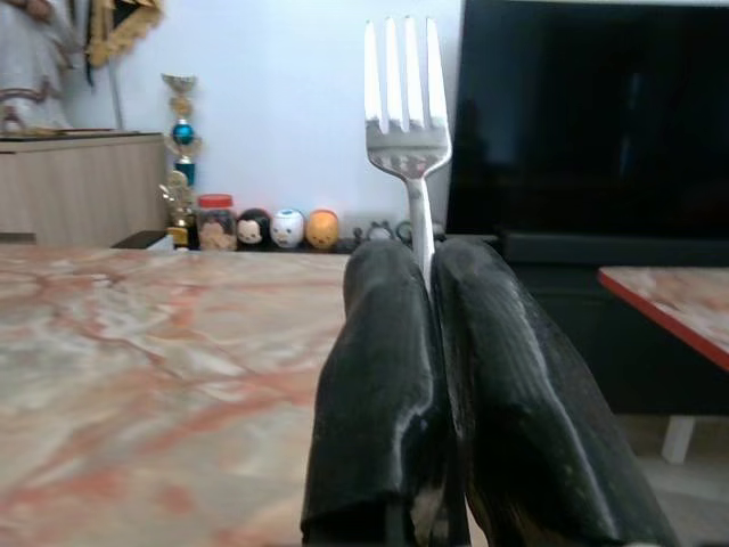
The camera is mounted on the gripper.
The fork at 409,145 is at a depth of 12.1 centimeters.
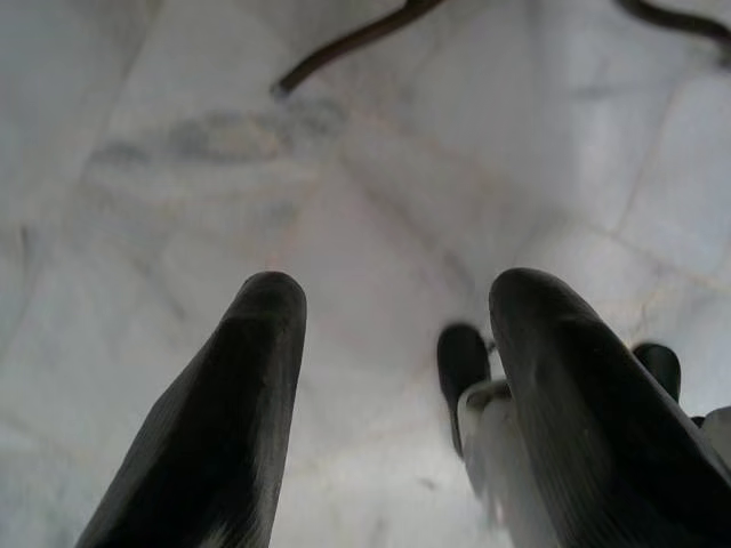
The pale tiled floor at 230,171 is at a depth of 66.4 centimeters.
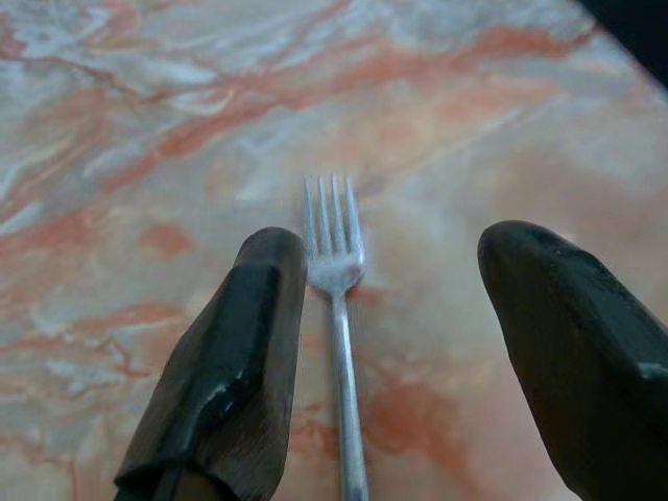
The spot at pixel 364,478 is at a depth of 11.5 centimeters.
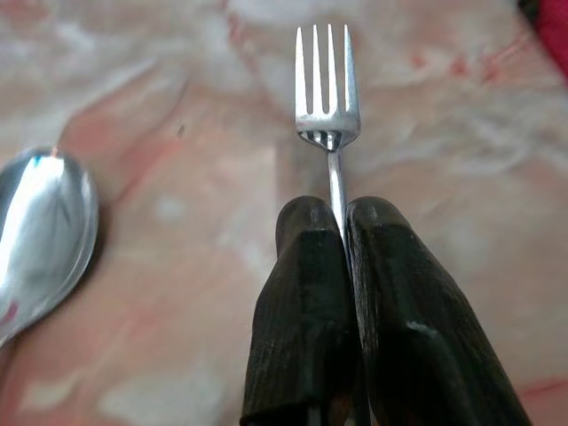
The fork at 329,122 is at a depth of 12.9 centimeters.
